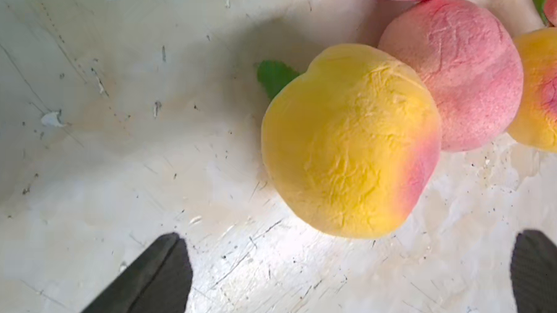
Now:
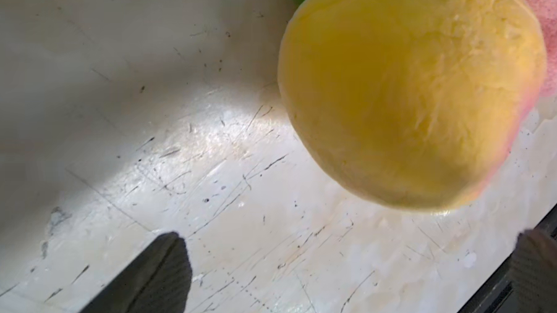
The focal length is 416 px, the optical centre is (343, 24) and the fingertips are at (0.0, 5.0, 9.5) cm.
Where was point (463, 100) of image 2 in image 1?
[363, 145]
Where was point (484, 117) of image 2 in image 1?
[379, 154]
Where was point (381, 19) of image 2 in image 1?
[310, 103]
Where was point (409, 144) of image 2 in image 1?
[334, 179]
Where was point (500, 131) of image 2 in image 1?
[394, 162]
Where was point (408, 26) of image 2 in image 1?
[327, 104]
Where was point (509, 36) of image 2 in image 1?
[397, 101]
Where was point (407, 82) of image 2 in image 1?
[327, 139]
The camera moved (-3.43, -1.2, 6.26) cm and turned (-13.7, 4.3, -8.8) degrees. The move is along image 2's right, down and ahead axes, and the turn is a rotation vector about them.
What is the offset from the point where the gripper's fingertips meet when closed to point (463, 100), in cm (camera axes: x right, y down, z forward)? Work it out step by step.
Match in image 1: (363, 145)
Lens distortion: small
Without the rotation = (363, 145) rotated by (13.7, -4.3, 8.8) degrees = (321, 42)
Parallax in x = 321 - 463 = -142 px
Pixels from centre = 321 - 343 = -22 px
Depth = (focal length * move right - pixels from centre * move ahead) / parallax = (416 * (-3.43) - (-22) * 6.26) / (-142) = (-1426.88 - (-137.72)) / (-142) = -1289.16 / (-142) = 9.1 cm
Right of the camera = (x - centre x) * depth / focal length = (463 - 343) * 9.1 / 416 = 2.6 cm
Down from the camera = (y - centre y) * depth / focal length = (100 - 24) * 9.1 / 416 = 1.7 cm
From the fingertips = (right, down, depth) - fingertips = (2.6, 1.7, 9.1) - (0.0, 5.0, 9.5) = (2.6, -3.3, -0.4) cm
Between the fingers? no
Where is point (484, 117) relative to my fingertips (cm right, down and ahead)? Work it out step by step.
Match in image 1: (379, 154)
Lens distortion: small
Without the rotation = (379, 154) rotated by (13.7, -4.3, 8.8) degrees = (335, 52)
Parallax in x = 335 - 484 = -149 px
Pixels from centre = 335 - 343 = -8 px
Depth = (focal length * move right - pixels from centre * move ahead) / parallax = (416 * (-3.43) - (-8) * 6.26) / (-149) = (-1426.88 - (-50.08)) / (-149) = -1376.8 / (-149) = 9.2 cm
Right of the camera ~ 3.1 cm
Down from the camera ~ 1.9 cm
From the fingertips = (right, down, depth) - fingertips = (3.1, 1.9, 9.2) - (0.0, 5.0, 9.5) = (3.1, -3.1, -0.3) cm
Between the fingers? no
